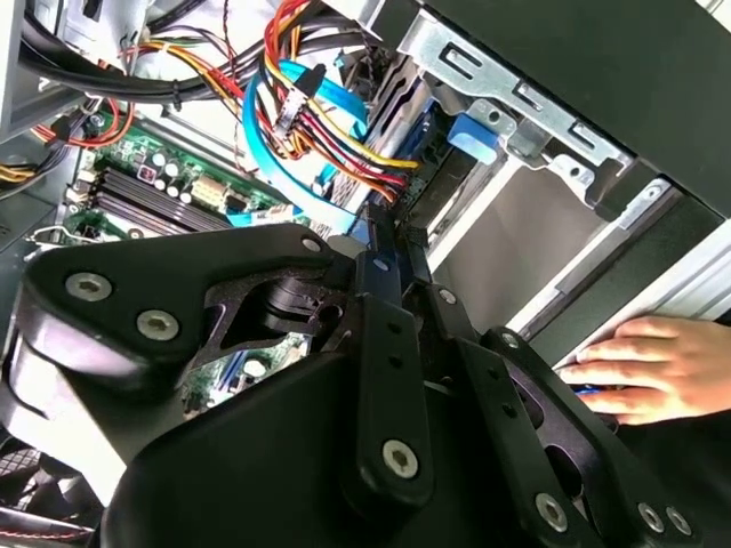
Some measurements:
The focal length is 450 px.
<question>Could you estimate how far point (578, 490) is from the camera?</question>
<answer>approximately 9.2 cm</answer>
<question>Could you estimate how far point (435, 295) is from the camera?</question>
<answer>approximately 12.6 cm</answer>
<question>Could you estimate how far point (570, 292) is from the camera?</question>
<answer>approximately 17.2 cm</answer>
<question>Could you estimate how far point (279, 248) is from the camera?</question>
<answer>approximately 10.4 cm</answer>
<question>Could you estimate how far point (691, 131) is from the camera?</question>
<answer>approximately 13.3 cm</answer>
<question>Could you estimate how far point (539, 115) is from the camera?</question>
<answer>approximately 13.5 cm</answer>
